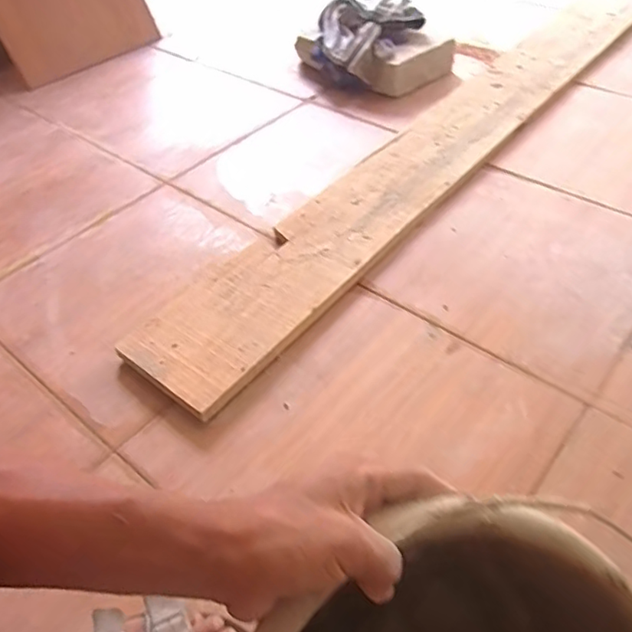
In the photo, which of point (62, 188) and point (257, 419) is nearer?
point (257, 419)

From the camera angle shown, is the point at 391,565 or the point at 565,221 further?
the point at 565,221

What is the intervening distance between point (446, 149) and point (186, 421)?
2.163 ft

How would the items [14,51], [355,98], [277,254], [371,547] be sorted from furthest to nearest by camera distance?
1. [14,51]
2. [355,98]
3. [277,254]
4. [371,547]

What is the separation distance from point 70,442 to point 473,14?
1.561 meters

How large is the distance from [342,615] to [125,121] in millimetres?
1075

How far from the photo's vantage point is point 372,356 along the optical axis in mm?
735

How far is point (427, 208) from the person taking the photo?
90.7cm

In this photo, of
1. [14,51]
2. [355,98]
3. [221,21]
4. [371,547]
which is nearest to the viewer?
[371,547]

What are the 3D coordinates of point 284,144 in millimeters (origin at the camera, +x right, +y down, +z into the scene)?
(-60, -329, 1087)

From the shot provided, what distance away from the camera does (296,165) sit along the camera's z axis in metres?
1.035

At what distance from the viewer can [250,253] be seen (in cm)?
85.7

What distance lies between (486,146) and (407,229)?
10.63 inches

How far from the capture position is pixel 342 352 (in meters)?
0.742

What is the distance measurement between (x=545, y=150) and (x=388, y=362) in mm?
547

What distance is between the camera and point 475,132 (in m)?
1.042

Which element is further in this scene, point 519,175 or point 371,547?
point 519,175

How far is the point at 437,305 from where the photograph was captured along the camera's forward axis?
78.7 centimetres

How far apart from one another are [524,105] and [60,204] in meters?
0.881

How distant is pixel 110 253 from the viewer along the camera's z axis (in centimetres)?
90.2

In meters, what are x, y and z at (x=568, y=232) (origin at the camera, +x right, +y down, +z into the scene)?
(0.387, -0.128, 0.865)

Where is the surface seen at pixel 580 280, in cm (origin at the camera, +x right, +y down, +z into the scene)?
(37.4, -5.0, 79.9)

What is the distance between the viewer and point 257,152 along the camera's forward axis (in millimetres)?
1073
